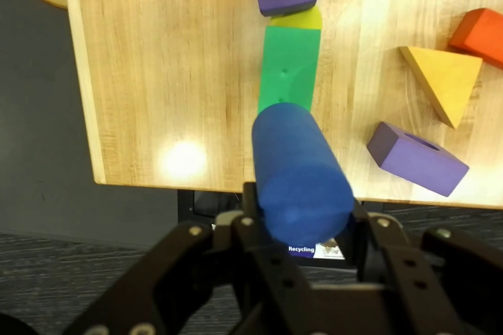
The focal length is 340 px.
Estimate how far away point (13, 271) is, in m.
2.068
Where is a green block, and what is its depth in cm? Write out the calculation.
Location: (287, 70)
Edges: (262, 69), (315, 74)
Apparent span = √((315 - 262)² + (74 - 69)²) = 53 px
Actual span ≈ 3.6 cm
Distance = focal length · actual span / apparent span = 340 · 3.6 / 53 = 23.1 cm
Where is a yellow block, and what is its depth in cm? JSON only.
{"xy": [303, 21], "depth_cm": 24.8}
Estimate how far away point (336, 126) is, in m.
0.423
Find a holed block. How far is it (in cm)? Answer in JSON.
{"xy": [419, 160], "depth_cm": 34.0}
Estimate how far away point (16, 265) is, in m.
2.047
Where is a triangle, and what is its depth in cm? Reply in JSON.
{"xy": [445, 81], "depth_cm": 34.8}
